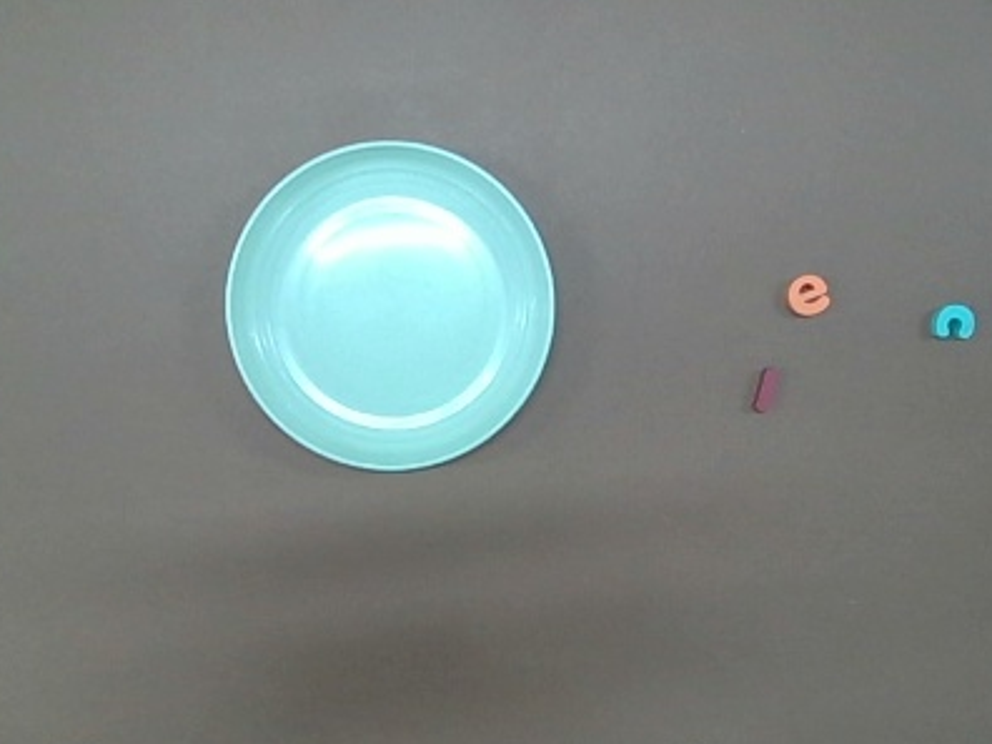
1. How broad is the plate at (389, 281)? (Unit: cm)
19.9
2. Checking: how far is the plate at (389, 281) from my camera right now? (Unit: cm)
60.1
